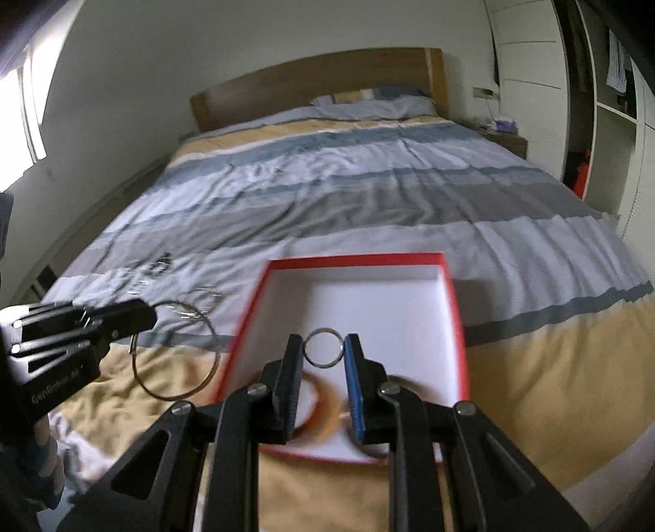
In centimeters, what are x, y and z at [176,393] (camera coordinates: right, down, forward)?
(-15.9, 12.7, 21.6)

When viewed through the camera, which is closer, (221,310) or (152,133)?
(221,310)

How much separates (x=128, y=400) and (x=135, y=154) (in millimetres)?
2024

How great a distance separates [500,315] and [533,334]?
4.5 cm

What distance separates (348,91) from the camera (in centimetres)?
132.9

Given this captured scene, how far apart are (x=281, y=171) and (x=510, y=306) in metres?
0.675

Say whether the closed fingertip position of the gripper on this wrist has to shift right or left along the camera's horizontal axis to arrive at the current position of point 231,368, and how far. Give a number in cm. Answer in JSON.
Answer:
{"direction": "left", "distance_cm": 8.8}

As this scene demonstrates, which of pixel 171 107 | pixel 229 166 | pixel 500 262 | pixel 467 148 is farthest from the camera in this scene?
pixel 171 107

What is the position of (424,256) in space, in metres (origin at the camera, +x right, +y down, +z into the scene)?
(0.109, -0.020, 0.257)

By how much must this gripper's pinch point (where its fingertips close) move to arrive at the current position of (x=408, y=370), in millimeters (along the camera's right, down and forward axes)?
(75, 49, 79)

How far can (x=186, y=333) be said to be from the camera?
282mm

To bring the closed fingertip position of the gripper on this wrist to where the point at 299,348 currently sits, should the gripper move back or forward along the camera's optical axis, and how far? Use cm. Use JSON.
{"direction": "back", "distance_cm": 2.6}

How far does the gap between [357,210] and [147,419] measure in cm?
43.1

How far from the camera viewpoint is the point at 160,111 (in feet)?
4.742

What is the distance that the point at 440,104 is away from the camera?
127.7 cm

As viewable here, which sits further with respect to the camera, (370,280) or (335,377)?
(370,280)

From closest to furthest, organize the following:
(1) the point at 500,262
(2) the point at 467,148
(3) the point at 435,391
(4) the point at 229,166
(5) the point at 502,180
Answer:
(3) the point at 435,391
(1) the point at 500,262
(5) the point at 502,180
(2) the point at 467,148
(4) the point at 229,166

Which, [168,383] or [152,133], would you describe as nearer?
[168,383]

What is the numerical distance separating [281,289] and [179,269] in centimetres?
22.6

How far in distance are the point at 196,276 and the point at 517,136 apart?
74.94 inches

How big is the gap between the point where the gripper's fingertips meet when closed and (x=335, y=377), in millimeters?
108

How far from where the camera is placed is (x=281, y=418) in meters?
0.067

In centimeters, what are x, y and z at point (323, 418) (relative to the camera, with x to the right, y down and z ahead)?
(0.0, 12.3, 19.1)

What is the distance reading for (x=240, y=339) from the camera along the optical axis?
23.6cm

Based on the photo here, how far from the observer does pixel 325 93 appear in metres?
1.352

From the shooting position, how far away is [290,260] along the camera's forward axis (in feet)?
0.973

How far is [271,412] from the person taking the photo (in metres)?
0.070
